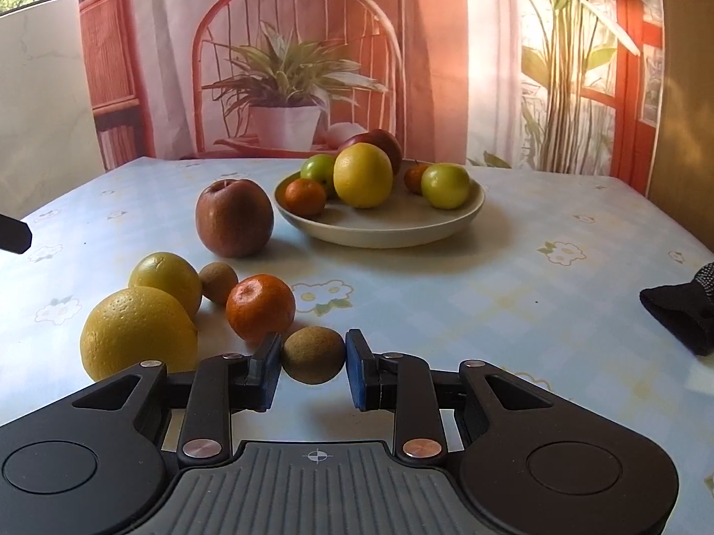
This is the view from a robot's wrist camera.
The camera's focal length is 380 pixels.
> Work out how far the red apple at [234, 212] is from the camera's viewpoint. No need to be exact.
~27 cm
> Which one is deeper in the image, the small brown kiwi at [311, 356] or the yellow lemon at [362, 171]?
The yellow lemon
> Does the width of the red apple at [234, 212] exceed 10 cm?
No
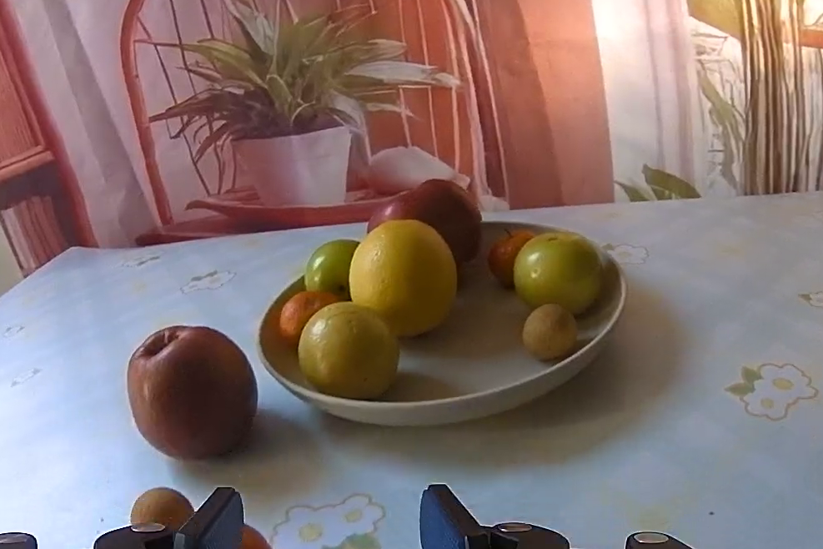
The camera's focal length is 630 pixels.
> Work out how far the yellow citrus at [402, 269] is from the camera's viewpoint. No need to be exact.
~30 cm
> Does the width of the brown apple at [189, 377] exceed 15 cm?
No
